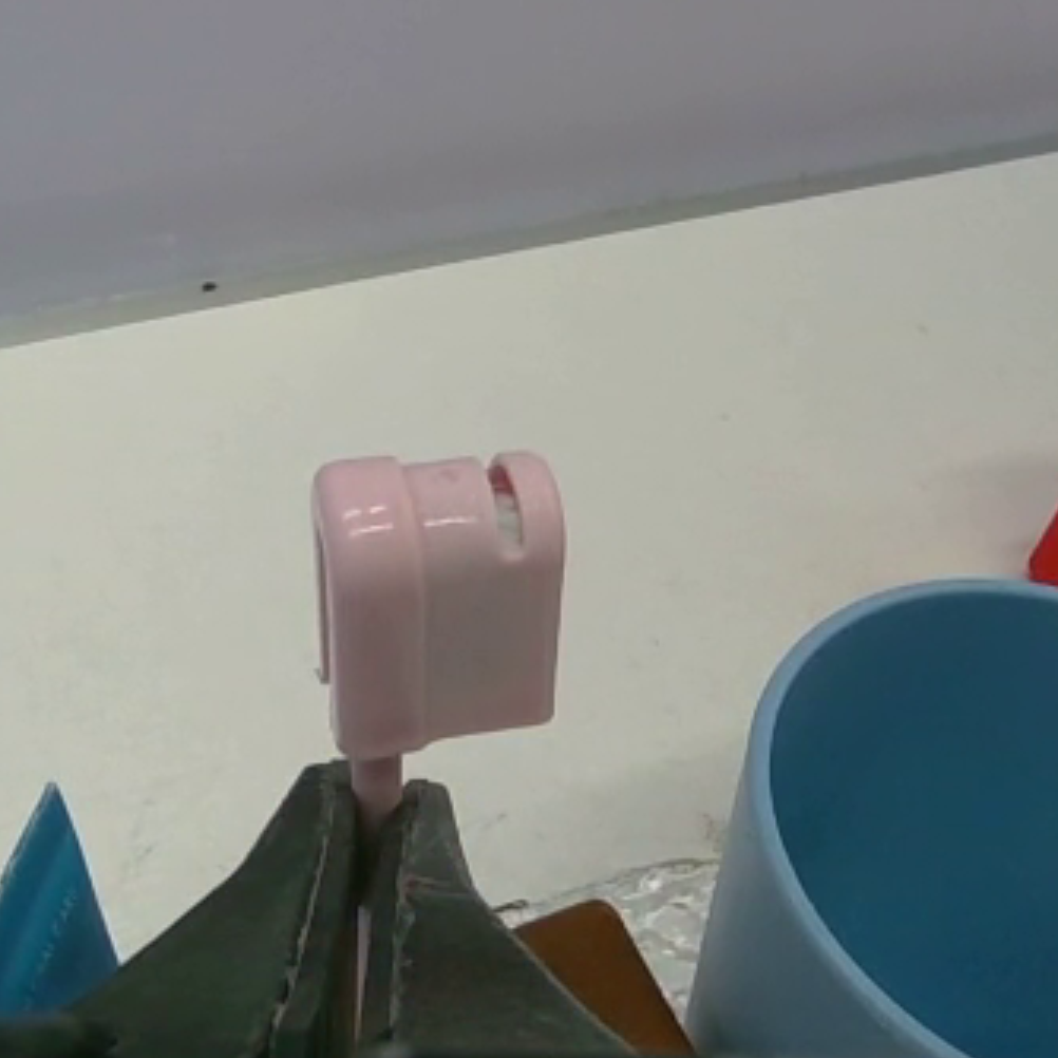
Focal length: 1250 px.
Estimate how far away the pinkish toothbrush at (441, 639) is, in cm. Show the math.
Actual span ≈ 2.2 cm
Edges: (321, 642), (555, 637)
Span in the image = sqrt((555 - 321)^2 + (642 - 637)^2) = 234 px
Depth = focal length * actual span / span in the image = 1250 * 2.2 / 234 = 11.8 cm
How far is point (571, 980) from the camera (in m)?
0.201
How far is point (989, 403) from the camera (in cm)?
43.1
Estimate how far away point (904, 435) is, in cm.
41.9
